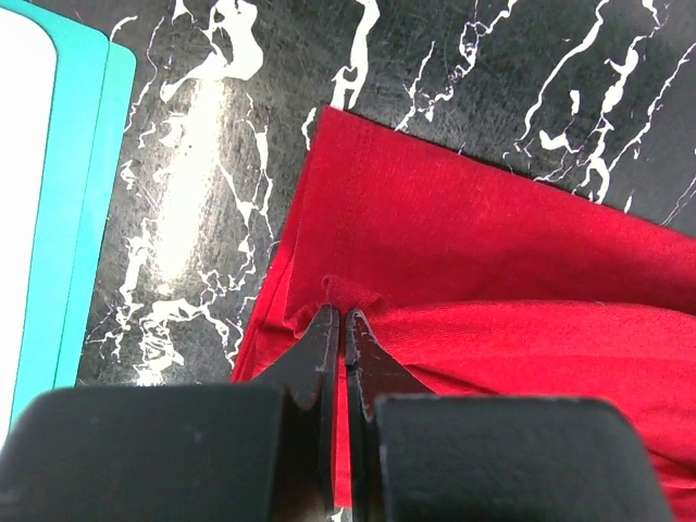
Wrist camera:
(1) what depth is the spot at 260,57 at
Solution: 0.186 m
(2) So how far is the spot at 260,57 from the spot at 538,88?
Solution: 0.132 m
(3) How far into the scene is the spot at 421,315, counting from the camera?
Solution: 0.202 m
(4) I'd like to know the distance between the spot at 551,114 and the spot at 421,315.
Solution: 0.119 m
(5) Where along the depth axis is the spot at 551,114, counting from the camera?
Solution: 0.209 m
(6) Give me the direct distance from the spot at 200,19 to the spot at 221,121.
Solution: 0.042 m
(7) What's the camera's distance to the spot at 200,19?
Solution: 0.178 m
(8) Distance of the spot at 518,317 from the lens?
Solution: 0.215 m
